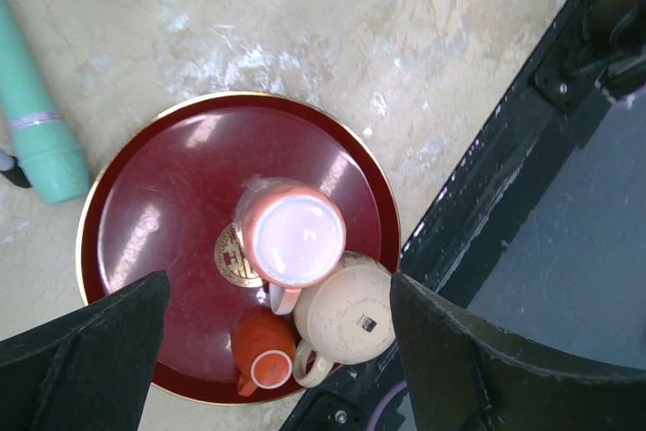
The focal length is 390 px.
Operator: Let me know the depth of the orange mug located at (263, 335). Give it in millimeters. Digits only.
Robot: 363
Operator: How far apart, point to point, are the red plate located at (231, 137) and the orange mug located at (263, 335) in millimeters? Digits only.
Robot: 187
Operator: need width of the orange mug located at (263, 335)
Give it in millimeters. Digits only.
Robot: 60
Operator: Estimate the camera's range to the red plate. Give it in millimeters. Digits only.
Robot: 364
